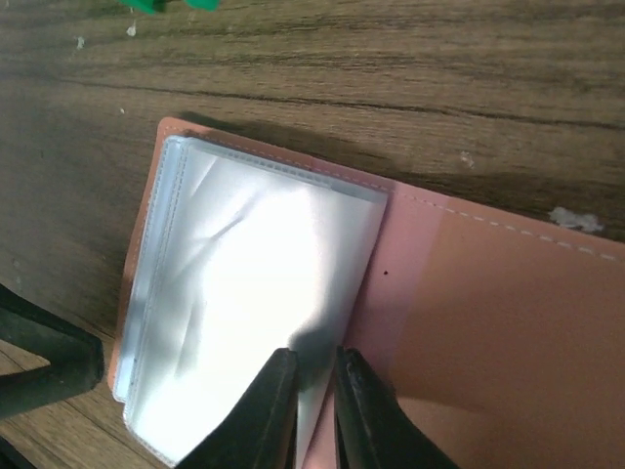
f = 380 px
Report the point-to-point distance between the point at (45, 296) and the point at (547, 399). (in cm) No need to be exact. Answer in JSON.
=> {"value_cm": 20}
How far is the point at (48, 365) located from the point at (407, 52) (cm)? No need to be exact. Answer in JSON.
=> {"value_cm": 14}
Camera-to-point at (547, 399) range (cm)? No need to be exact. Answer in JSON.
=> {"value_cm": 8}
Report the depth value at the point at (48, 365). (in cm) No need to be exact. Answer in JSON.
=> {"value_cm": 12}
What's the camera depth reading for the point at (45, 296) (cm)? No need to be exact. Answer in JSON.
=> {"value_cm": 17}
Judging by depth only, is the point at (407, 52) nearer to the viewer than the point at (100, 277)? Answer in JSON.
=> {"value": true}
